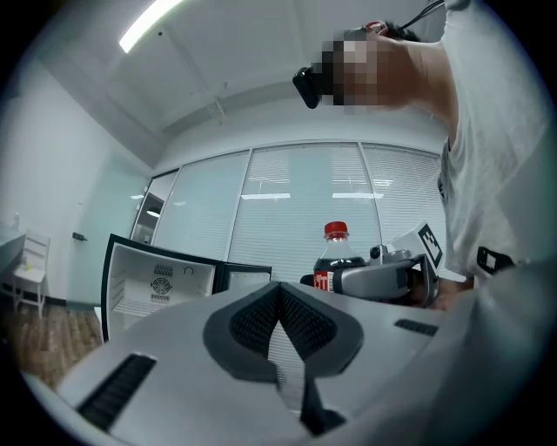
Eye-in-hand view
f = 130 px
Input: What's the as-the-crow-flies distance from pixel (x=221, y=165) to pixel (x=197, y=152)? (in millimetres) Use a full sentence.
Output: Between pixel (x=221, y=165) and pixel (x=197, y=152), the distance is 585 mm.
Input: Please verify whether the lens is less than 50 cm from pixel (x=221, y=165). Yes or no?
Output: no
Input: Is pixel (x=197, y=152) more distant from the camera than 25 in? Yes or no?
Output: yes
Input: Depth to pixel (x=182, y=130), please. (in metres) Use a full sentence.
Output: From the lens, pixel (x=182, y=130) is about 1.901 m away.
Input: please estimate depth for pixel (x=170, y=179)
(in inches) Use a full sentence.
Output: Pixel (x=170, y=179) appears at a camera distance of 63.6 in.
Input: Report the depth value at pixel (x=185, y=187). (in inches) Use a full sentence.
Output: Seen from the camera, pixel (x=185, y=187) lies at a depth of 52.4 in.
